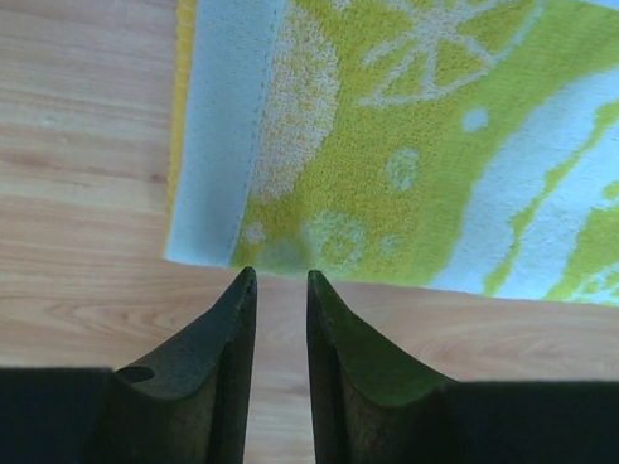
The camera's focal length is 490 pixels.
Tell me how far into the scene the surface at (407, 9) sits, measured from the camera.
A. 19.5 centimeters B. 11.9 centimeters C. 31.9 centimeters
B.
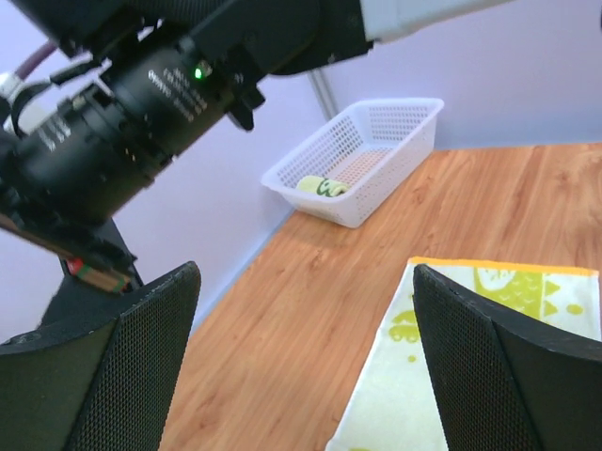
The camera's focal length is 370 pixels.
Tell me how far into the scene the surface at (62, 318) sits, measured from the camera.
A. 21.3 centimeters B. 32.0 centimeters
A.
